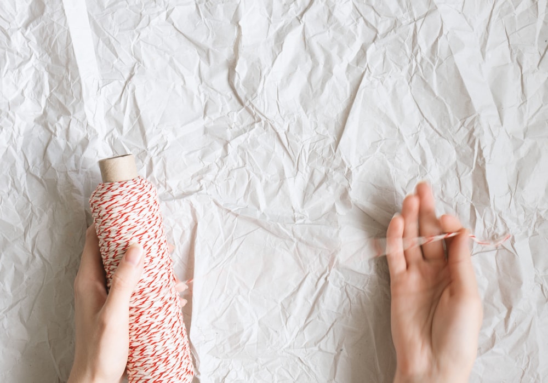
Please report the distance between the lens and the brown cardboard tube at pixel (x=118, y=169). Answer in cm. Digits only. 55.5
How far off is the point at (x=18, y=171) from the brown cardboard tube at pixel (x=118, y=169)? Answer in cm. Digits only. 13.9
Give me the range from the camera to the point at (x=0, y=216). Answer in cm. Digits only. 62.8
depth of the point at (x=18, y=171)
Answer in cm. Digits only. 62.6
